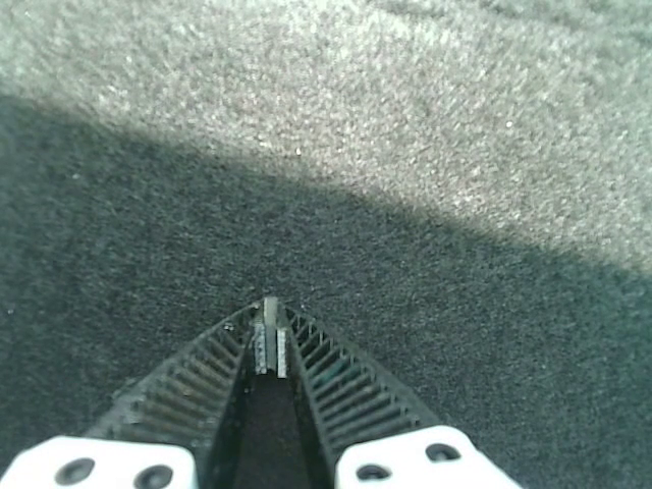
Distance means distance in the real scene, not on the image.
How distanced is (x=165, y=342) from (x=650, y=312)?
0.154 m

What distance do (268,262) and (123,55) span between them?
0.237 feet

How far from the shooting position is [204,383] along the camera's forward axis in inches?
3.68

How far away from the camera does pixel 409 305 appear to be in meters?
0.146

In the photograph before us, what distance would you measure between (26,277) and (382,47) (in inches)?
4.93

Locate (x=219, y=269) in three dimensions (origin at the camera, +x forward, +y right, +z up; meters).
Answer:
(0.140, -0.029, -0.009)

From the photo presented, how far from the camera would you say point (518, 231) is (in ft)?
0.483

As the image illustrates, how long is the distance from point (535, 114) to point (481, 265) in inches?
1.97

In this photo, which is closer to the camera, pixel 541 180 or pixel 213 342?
pixel 213 342

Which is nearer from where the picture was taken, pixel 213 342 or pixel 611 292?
pixel 213 342

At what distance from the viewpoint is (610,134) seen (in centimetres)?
14.8

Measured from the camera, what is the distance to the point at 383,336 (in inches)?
5.61

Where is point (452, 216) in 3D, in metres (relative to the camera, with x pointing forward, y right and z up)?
(0.145, 0.043, 0.007)

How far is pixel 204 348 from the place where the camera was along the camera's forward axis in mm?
105

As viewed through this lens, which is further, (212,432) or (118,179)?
(118,179)

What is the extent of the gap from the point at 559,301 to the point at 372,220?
0.218 feet

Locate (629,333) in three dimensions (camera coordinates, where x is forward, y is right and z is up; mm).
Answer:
(152, 103, -31)

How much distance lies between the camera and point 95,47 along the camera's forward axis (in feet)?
0.431

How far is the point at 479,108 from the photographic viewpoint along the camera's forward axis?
0.473 feet

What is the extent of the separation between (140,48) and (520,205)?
0.123 m

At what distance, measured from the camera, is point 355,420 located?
0.085 metres
